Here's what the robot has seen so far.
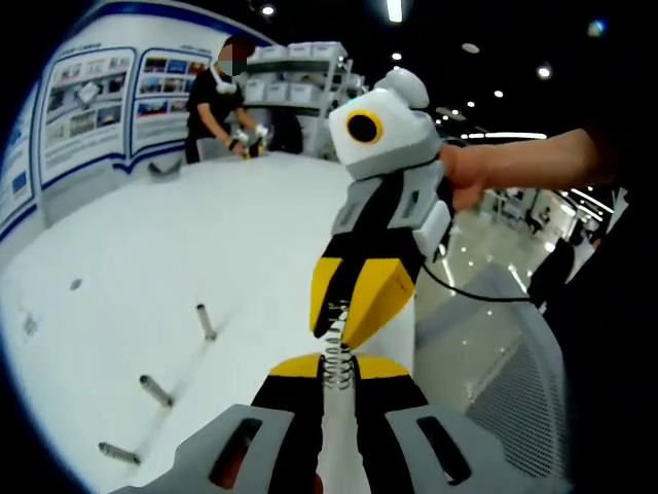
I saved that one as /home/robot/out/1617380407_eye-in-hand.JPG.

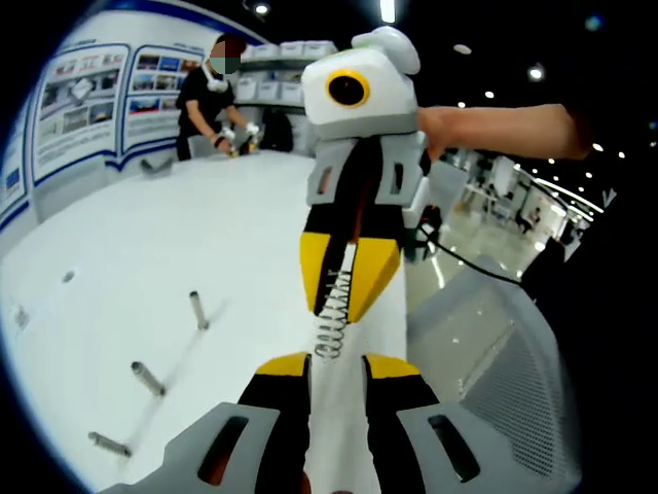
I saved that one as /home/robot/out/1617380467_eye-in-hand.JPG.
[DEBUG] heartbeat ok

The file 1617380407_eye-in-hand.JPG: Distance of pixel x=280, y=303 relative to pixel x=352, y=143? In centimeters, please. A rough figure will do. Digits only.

25

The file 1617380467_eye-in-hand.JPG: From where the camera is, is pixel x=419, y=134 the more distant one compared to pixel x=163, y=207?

Nope

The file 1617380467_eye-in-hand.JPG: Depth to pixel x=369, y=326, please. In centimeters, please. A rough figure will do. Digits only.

30

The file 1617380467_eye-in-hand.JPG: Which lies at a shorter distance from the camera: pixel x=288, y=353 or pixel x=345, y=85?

pixel x=345, y=85

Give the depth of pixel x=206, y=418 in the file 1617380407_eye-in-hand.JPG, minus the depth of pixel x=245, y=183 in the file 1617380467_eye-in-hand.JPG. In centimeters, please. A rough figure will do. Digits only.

-59

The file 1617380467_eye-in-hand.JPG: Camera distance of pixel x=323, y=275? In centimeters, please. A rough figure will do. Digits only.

12

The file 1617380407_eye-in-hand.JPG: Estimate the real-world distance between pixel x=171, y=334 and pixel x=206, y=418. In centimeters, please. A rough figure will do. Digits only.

12

